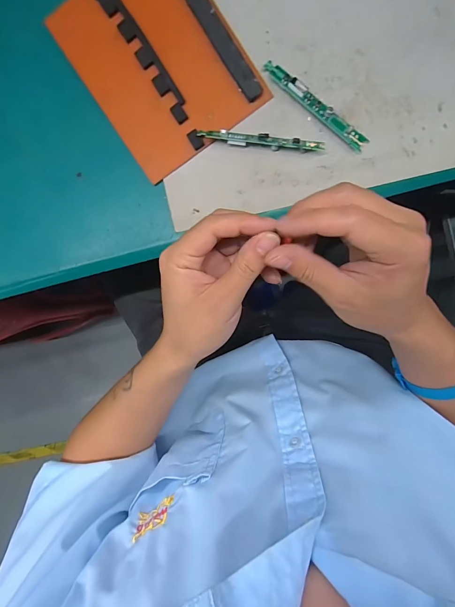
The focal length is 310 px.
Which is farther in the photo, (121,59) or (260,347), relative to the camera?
(260,347)

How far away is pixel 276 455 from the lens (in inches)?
11.52

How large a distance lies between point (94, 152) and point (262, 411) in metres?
0.311

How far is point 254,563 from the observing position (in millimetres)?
178

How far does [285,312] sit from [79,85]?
366 millimetres

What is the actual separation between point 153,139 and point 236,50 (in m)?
0.102

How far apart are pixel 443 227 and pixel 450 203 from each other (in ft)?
0.128

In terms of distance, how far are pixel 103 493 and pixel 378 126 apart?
0.406m

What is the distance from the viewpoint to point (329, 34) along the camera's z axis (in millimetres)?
268

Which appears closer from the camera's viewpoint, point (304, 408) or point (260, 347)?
point (304, 408)

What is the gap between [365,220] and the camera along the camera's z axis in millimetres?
185

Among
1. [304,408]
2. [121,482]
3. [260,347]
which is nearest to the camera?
[121,482]

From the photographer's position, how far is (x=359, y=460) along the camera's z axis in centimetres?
27.1

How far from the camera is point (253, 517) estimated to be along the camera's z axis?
229 millimetres

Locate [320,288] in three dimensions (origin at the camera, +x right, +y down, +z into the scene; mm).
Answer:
(65, -10, 219)

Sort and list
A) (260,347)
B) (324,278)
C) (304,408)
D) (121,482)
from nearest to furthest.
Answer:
(324,278), (121,482), (304,408), (260,347)

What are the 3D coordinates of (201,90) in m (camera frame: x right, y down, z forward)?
(-0.023, -0.188, 0.277)

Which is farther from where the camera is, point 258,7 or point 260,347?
point 260,347

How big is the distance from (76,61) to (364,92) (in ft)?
0.842

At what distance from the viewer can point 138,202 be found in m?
0.297

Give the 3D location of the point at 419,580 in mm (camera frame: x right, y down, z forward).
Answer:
(114, 164, 186)

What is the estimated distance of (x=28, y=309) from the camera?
2.313 ft

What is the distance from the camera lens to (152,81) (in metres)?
0.278
